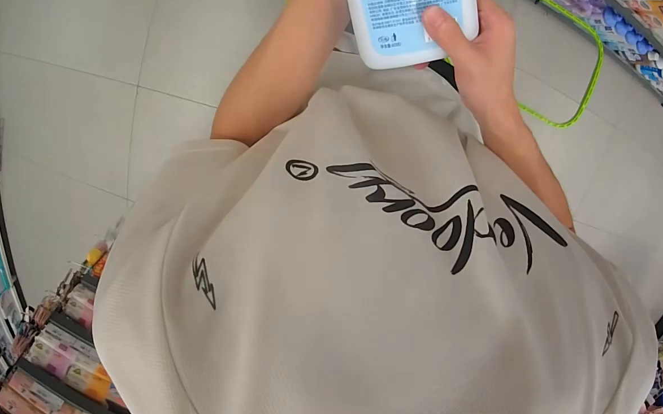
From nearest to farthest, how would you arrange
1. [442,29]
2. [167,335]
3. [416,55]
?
1. [167,335]
2. [442,29]
3. [416,55]

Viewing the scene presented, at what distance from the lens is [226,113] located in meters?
0.346

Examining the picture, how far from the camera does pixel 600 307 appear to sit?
186 millimetres

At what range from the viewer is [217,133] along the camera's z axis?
0.358m

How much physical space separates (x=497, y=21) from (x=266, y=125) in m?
0.243

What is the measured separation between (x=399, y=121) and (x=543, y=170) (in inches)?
6.74

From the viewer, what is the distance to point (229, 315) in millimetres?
167

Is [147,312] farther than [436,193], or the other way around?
[436,193]

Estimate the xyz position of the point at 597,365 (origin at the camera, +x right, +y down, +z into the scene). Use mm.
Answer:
(168, 108, 157)

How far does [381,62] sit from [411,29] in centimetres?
3.6

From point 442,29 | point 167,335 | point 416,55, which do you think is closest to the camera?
point 167,335

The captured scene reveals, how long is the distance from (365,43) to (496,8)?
0.109 m

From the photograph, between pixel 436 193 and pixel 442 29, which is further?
pixel 436 193

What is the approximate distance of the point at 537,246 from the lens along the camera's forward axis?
218mm

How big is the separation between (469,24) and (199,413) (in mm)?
306

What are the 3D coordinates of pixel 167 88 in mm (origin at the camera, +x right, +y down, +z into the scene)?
(-753, -521, 1385)

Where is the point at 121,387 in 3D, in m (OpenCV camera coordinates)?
(-0.120, 0.107, 0.153)

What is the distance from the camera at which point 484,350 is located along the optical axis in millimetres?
154

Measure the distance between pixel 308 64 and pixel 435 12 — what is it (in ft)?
0.473

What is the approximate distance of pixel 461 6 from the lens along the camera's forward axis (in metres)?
0.206

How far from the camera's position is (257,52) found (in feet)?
1.044

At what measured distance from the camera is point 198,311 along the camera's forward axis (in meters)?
0.167
